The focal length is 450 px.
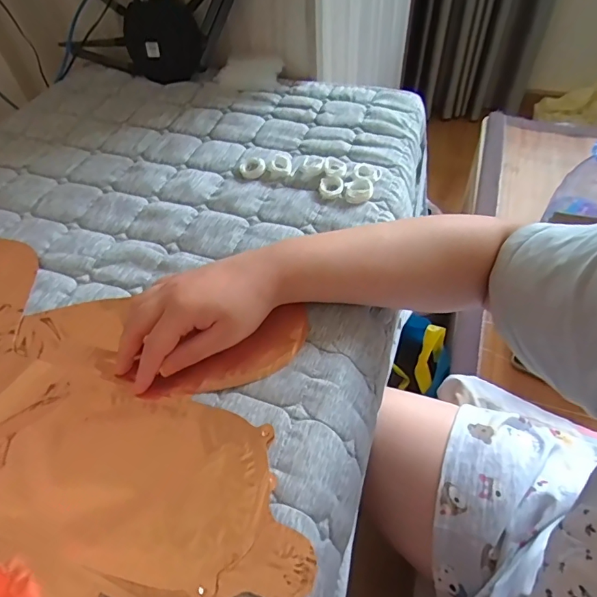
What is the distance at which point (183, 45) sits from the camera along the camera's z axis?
635mm

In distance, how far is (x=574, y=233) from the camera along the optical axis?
354 millimetres

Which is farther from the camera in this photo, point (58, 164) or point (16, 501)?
point (58, 164)

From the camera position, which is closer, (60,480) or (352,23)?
(60,480)

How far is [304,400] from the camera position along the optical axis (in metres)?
0.363

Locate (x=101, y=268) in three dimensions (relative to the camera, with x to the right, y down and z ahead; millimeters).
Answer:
(-203, -30, 461)

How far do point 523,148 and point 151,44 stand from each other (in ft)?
2.996

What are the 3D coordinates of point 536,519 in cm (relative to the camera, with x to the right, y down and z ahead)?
(24.9, 23.1, 47.0)

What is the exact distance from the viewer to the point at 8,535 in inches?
12.28

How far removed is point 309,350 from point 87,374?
0.194 metres

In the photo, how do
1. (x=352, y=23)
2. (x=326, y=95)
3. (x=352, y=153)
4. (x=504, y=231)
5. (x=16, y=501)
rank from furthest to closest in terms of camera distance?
(x=352, y=23)
(x=326, y=95)
(x=352, y=153)
(x=504, y=231)
(x=16, y=501)

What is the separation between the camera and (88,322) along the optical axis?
1.378ft

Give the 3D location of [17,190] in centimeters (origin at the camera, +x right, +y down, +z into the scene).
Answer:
(-33.5, -12.9, 53.5)

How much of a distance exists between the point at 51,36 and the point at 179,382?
0.686 metres

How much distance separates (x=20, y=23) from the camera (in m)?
0.724

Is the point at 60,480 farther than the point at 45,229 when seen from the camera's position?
No

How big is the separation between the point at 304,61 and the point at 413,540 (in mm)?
651

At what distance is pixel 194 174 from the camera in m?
0.540

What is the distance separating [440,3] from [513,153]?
22.03 inches

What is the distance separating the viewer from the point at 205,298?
1.177ft

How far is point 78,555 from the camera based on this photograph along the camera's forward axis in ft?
0.994

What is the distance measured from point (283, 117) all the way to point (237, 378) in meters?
0.381

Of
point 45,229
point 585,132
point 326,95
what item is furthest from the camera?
point 585,132
